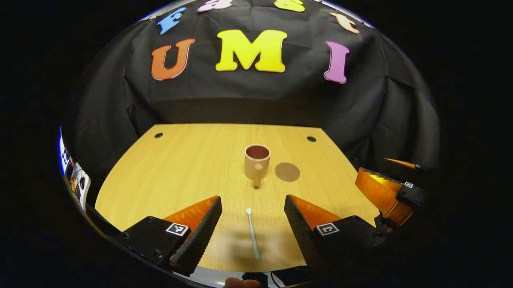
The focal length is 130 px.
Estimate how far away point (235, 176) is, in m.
0.387
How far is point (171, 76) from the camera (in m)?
0.518
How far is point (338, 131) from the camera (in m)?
0.763
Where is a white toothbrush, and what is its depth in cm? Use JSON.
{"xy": [248, 210], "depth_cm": 28.6}
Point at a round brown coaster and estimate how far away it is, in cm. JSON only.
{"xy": [287, 172], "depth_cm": 41.0}
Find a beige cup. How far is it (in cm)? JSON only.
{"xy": [257, 152], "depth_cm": 38.6}
